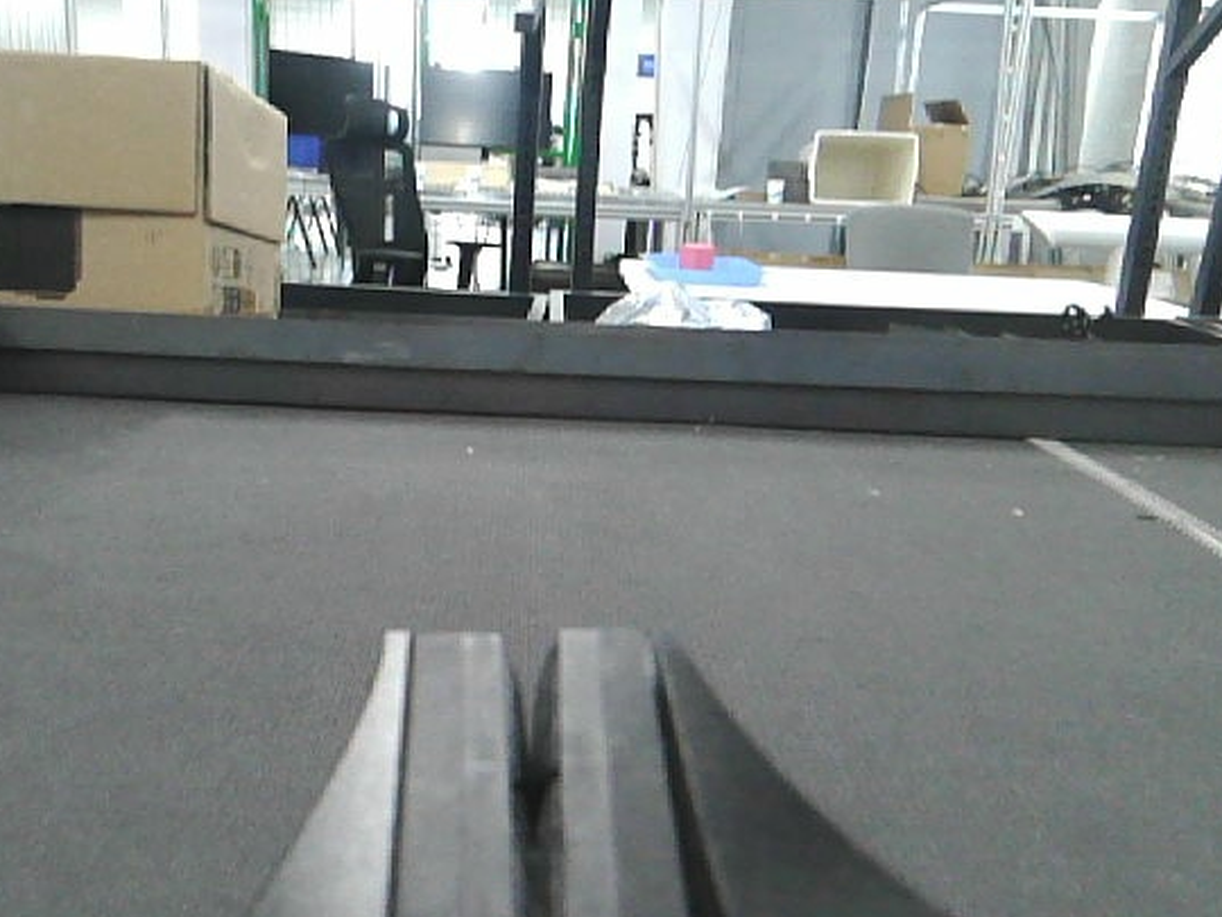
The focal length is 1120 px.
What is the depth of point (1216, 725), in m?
0.481
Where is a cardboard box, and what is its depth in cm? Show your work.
Location: (161, 157)
Edge pixels: (35, 290), (48, 55)
Size in pixels = √((48 − 35)² + (290 − 55)²) = 235 px
Actual size ≈ 19.6 cm
Distance from the camera = focal length × actual size / size in pixels = 1120 × 19.6 / 235 = 93.4 cm
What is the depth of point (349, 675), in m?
0.490
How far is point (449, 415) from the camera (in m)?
0.944
